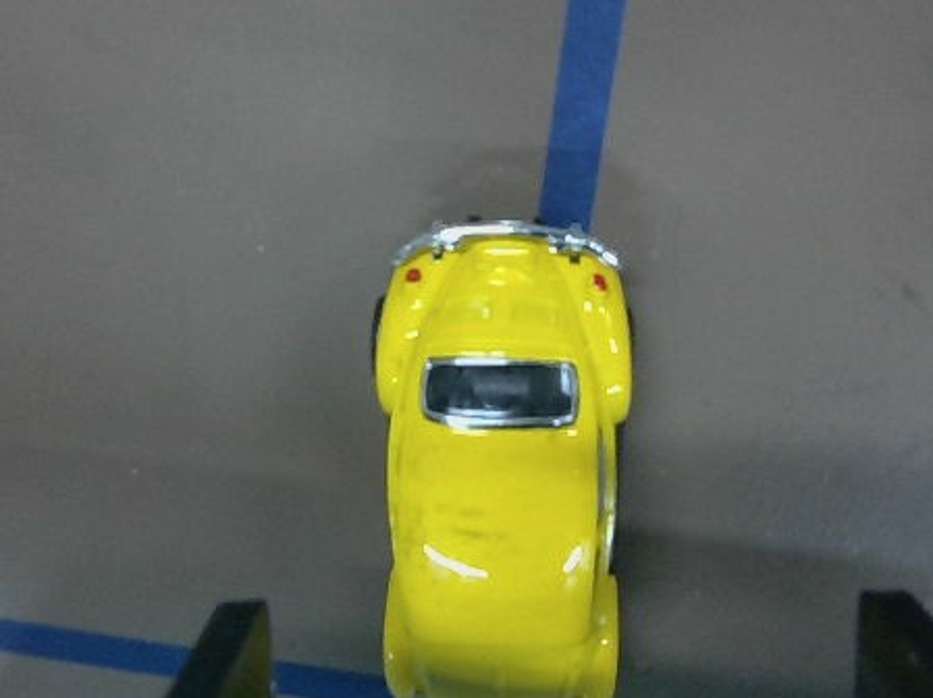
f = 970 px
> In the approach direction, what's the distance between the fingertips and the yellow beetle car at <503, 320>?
Roughly 1.0 centimetres ahead of the tips.
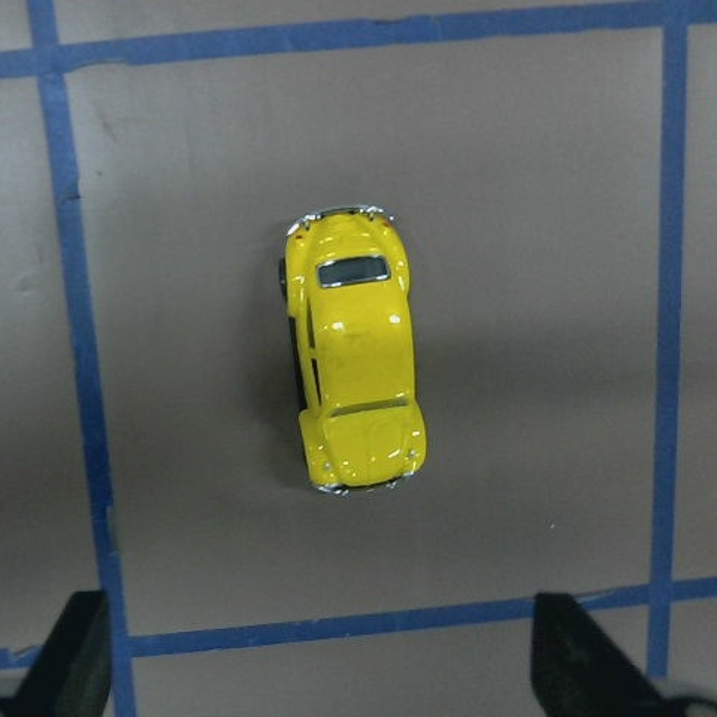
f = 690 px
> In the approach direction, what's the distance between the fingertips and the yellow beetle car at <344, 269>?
Roughly 9.6 centimetres ahead of the tips.
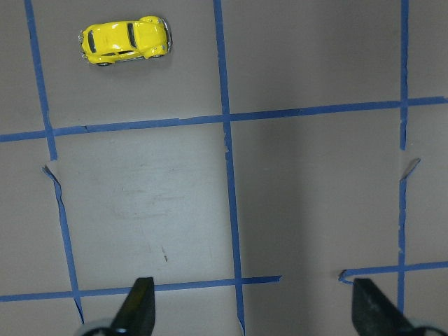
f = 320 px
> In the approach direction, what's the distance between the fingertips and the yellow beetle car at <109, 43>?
Roughly 25.3 centimetres ahead of the tips.
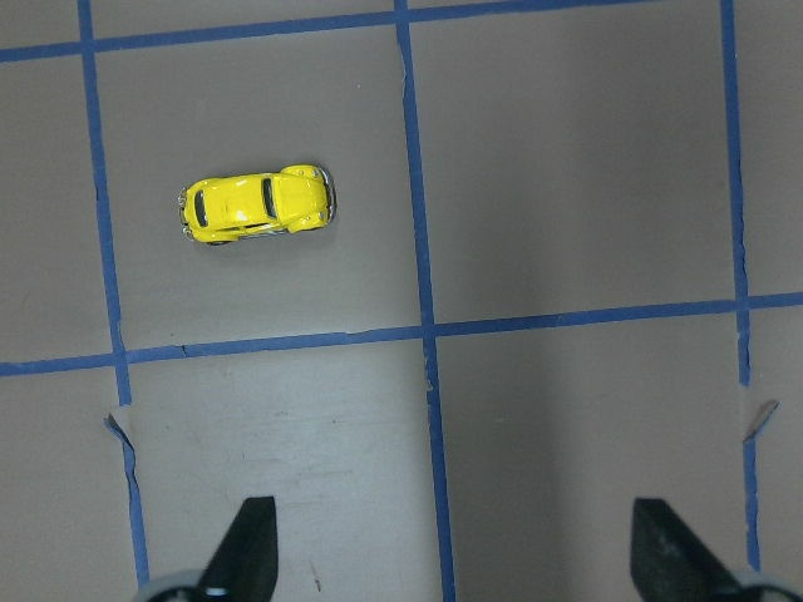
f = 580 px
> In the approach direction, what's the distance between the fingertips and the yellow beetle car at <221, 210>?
Roughly 26.6 centimetres ahead of the tips.
